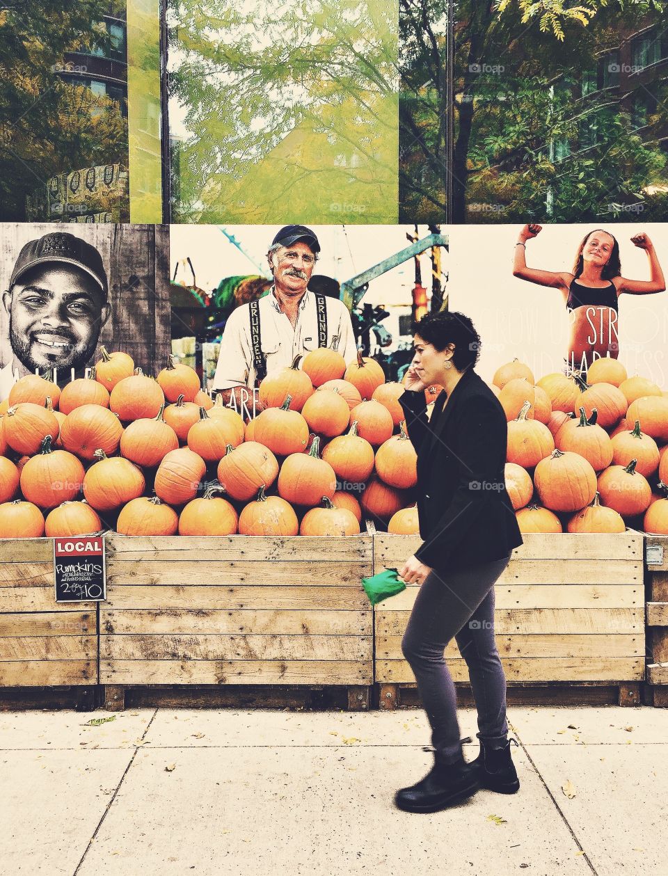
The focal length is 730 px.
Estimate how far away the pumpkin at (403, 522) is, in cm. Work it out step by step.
Opposite edges: (387, 525), (418, 525)
Physical size ≈ 18.3 cm
Size in the image = 418 - 387 = 31 px
Depth = focal length * physical size / size in the image = 730 * 18.3 / 31 = 430.9 cm
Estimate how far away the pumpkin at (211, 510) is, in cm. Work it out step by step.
Opposite edges: (179, 517), (238, 517)
Physical size ≈ 34.3 cm
Size in the image = 238 - 179 = 59 px
Depth = focal length * physical size / size in the image = 730 * 34.3 / 59 = 424.4 cm
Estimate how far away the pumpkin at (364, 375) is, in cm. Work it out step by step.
Opposite edges: (350, 362), (378, 387)
Physical size ≈ 26.2 cm
Size in the image = sqrt((378 - 350)^2 + (387 - 362)^2) = 38 px
Depth = focal length * physical size / size in the image = 730 * 26.2 / 38 = 503.3 cm
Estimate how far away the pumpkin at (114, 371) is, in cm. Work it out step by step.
Opposite edges: (121, 351), (108, 391)
Physical size ≈ 28.8 cm
Size in the image = sqrt((121 - 108)^2 + (391 - 351)^2) = 42 px
Depth = focal length * physical size / size in the image = 730 * 28.8 / 42 = 500.6 cm
